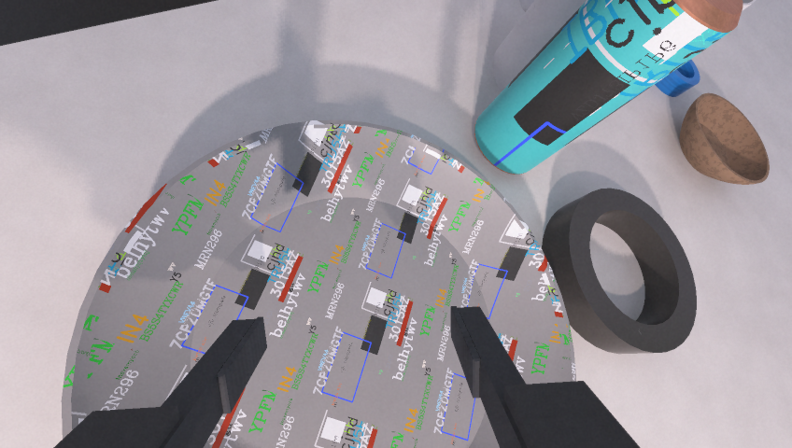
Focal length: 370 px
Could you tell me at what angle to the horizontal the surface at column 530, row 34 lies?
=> 89 degrees
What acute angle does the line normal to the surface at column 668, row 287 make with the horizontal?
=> 0 degrees
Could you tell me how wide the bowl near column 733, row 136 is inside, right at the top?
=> 8.8 cm
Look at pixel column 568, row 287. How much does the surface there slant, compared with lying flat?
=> 90 degrees
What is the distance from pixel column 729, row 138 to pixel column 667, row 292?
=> 22.5 cm
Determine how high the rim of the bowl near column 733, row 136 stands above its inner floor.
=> 2.2 cm
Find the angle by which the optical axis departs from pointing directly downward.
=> 29 degrees
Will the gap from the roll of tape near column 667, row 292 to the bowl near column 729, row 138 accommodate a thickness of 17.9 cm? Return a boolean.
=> false
